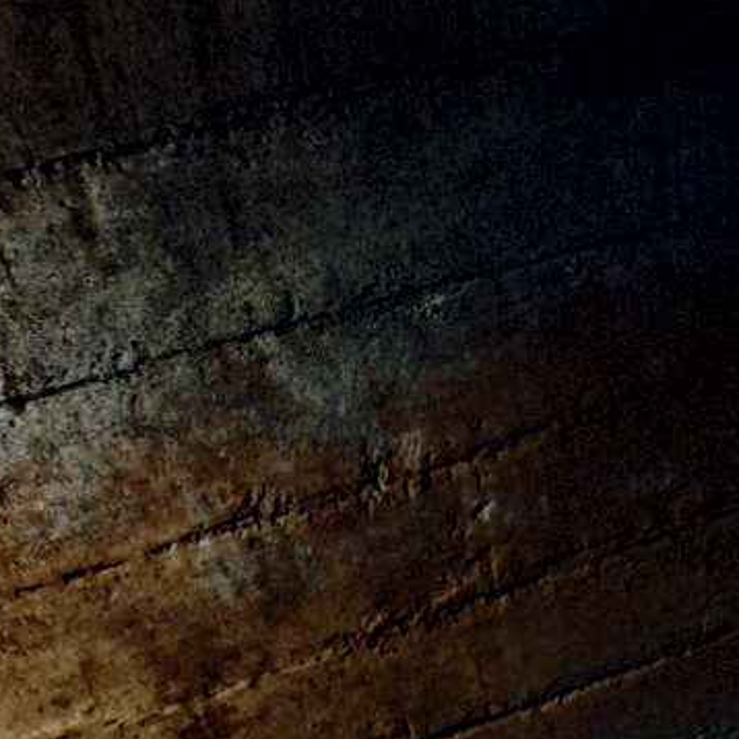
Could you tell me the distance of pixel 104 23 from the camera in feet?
2.91

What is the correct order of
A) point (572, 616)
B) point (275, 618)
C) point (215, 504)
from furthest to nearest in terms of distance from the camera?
point (572, 616), point (275, 618), point (215, 504)

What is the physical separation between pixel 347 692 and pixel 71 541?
0.64 metres

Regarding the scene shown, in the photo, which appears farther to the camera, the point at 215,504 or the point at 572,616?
the point at 572,616

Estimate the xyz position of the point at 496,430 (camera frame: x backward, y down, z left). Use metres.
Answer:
(-1.25, 0.11, -0.24)

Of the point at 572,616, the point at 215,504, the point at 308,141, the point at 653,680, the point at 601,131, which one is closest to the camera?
the point at 308,141

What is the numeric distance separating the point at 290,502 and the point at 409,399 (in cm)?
29

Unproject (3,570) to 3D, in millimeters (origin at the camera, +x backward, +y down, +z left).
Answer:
(-1150, 337, 620)

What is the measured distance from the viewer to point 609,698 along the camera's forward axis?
156 centimetres

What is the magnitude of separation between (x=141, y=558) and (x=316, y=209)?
685 mm

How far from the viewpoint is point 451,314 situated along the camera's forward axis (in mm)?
1149

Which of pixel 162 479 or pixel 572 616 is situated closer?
pixel 162 479

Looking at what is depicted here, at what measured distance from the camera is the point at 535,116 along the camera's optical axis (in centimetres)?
106

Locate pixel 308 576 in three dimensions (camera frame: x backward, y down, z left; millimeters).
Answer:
(-1279, 388, 115)

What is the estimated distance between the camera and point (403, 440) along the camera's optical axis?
3.99 ft

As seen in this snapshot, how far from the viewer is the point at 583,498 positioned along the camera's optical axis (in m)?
1.35

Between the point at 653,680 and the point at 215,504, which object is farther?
the point at 653,680

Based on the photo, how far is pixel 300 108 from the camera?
3.22ft

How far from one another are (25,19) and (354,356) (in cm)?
68

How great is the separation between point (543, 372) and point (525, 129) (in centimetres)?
44

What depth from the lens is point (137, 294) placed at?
1031mm

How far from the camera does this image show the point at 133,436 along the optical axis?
1.11 m

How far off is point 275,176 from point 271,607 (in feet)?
2.62
